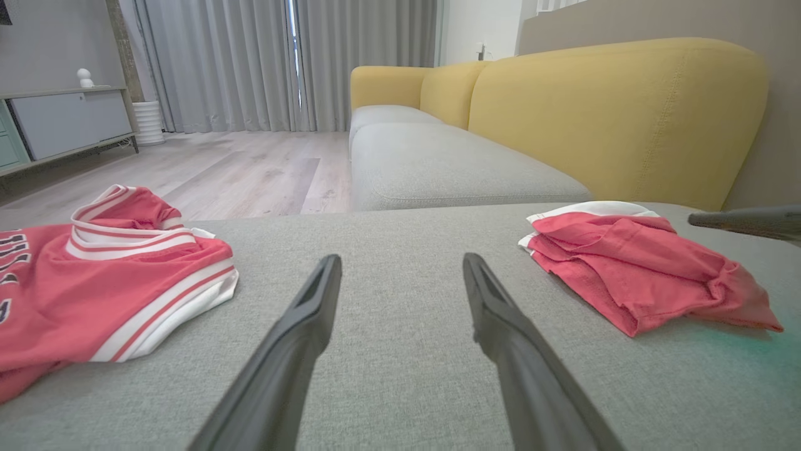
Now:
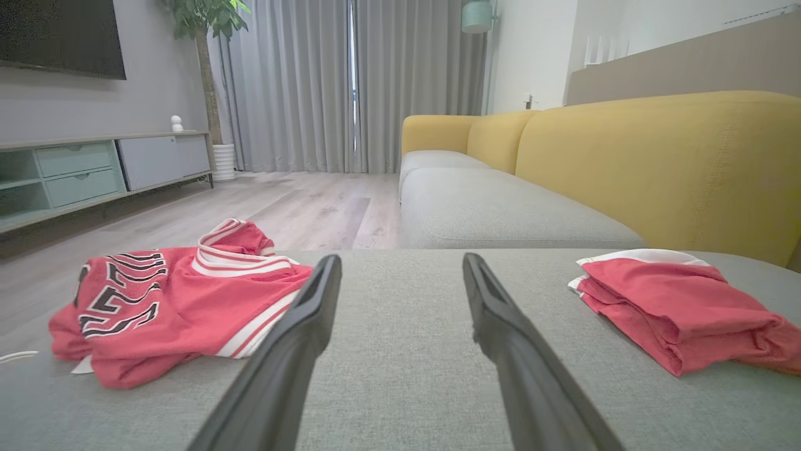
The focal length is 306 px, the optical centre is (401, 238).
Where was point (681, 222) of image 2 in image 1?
[626, 174]
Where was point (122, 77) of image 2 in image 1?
[7, 22]
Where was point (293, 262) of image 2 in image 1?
[201, 235]
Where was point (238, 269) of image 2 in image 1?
[124, 248]
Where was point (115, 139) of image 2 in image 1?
[6, 98]
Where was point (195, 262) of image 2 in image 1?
[70, 242]
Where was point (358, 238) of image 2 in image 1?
[307, 202]
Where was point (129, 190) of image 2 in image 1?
[33, 160]
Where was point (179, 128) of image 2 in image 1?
[88, 83]
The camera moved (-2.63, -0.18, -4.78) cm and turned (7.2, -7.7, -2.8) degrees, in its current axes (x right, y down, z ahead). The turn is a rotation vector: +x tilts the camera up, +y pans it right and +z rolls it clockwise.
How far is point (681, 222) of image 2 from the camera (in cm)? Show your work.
Match in image 1: (626, 174)
Lens distortion: too large to triangulate
Depth ~ 68.6 cm
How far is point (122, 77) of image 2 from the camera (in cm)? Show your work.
Match in image 1: (7, 22)
Lens distortion: too large to triangulate
Depth ~ 207.1 cm
